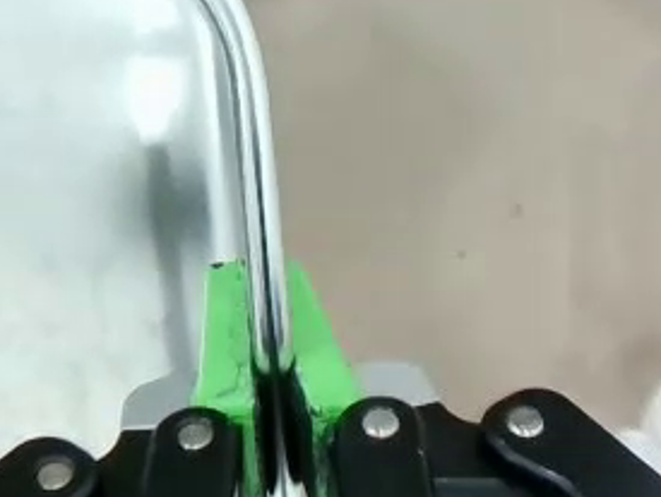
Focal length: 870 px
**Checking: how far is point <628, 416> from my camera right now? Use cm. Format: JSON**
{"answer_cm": 35.1}

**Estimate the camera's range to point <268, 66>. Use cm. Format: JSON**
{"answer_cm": 29.9}

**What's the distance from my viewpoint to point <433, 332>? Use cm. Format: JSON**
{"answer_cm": 33.0}

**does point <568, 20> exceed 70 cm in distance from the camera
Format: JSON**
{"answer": false}

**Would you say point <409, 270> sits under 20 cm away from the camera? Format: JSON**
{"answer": false}

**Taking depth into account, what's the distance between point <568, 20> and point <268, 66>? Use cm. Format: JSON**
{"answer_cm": 11.2}

